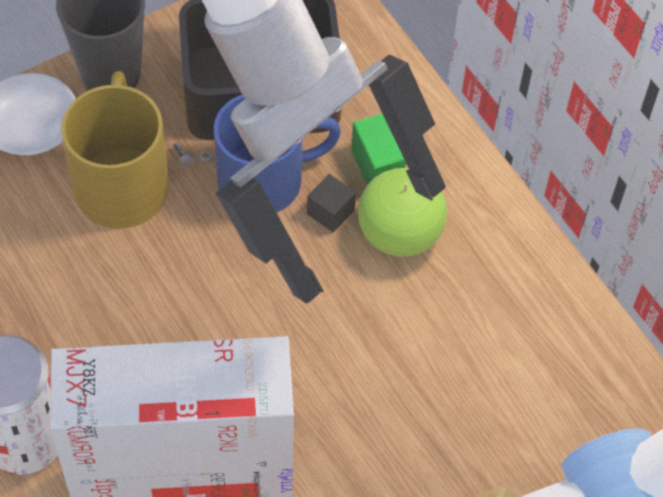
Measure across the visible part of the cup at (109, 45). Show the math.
Real span ≈ 6.3 cm
Opposite edges: (69, 45), (142, 45)
Span in pixels = 142 - 69 = 73 px
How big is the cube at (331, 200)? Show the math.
Real span ≈ 4.1 cm
Opposite edges: (317, 221), (344, 184)
Span in pixels = √((344 - 317)² + (221 - 184)²) = 46 px
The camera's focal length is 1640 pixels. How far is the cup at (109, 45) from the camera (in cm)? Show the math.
Depth = focal length × real span / span in pixels = 1640 × 6.3 / 73 = 141.5 cm
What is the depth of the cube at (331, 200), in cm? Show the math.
Depth = focal length × real span / span in pixels = 1640 × 4.1 / 46 = 146.2 cm
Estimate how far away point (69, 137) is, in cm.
137.8
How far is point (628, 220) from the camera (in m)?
1.736
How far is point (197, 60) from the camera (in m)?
1.505
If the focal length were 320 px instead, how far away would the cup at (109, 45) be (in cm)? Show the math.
Depth = focal length × real span / span in pixels = 320 × 6.3 / 73 = 27.6 cm
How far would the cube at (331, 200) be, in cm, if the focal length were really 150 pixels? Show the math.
Depth = focal length × real span / span in pixels = 150 × 4.1 / 46 = 13.4 cm
